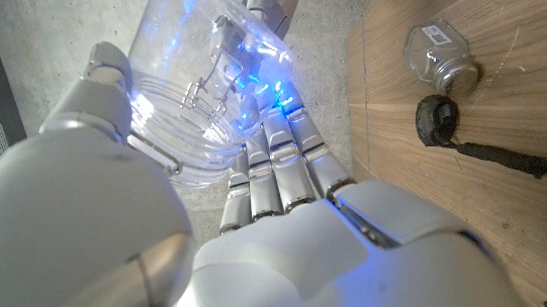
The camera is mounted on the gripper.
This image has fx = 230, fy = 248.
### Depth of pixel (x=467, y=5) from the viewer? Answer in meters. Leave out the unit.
0.260

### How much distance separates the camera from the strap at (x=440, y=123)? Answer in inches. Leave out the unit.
11.6

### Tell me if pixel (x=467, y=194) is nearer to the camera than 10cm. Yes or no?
No

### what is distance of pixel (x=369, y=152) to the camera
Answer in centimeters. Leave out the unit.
67.6

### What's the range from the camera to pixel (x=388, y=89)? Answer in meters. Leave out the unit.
0.494

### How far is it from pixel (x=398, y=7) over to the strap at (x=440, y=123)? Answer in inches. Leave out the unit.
9.2

